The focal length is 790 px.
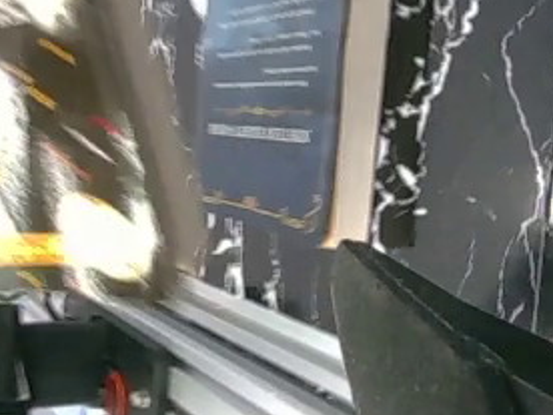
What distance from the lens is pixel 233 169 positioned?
423 mm

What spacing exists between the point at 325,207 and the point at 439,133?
0.058 meters

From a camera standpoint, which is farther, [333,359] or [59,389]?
[59,389]

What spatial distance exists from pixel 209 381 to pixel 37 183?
0.306 metres

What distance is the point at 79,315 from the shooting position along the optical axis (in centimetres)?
63.1

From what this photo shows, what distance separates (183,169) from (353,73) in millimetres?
166

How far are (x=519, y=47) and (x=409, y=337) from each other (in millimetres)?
209

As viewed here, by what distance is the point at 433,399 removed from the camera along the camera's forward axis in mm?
104

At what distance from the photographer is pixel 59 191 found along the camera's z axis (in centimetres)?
19.3

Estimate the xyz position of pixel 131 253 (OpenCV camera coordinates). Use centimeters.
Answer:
(-3.8, 1.2, 20.0)

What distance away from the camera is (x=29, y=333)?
0.553 metres

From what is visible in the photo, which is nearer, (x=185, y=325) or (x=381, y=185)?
(x=381, y=185)

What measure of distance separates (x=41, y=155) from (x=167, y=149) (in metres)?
0.032

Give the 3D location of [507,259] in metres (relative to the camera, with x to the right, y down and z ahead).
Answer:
(0.081, 0.018, 0.299)

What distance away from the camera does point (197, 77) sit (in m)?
0.498

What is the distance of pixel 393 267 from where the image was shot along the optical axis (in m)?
0.131

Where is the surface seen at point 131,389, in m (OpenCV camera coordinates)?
(-0.102, 0.127, 0.548)

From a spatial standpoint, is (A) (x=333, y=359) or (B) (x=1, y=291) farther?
(A) (x=333, y=359)

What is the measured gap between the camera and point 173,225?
0.650 ft

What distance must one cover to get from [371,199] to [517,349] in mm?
261

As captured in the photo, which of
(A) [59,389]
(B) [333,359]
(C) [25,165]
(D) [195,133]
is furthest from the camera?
(A) [59,389]

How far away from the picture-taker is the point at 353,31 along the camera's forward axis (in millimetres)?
344

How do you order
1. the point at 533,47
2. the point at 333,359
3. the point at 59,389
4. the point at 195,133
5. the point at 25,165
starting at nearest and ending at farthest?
the point at 25,165, the point at 533,47, the point at 333,359, the point at 195,133, the point at 59,389
